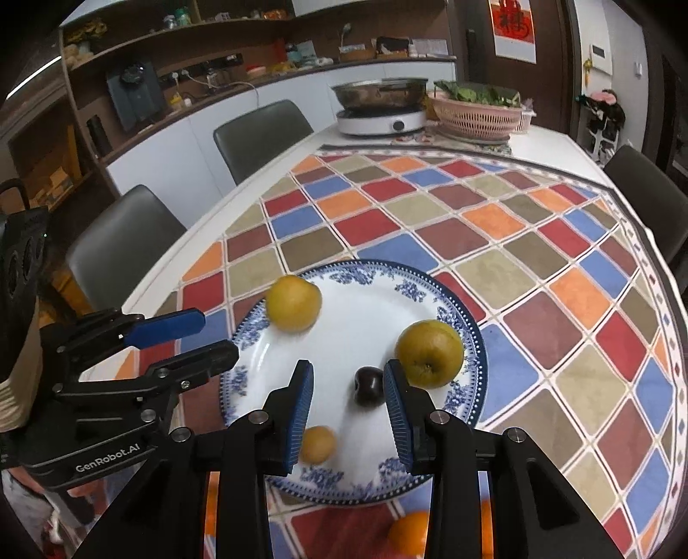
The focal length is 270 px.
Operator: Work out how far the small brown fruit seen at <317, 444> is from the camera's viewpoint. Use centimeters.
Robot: It's about 15.1 cm away.
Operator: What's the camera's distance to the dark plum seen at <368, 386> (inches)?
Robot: I'd estimate 6.6 in.
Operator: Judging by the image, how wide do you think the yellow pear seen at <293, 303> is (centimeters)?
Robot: I'd say 4.7 cm.
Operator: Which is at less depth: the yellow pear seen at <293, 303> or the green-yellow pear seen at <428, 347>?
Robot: Closer: the green-yellow pear
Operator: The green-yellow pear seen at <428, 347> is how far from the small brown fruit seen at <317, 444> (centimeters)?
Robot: Estimated: 9.5 cm.
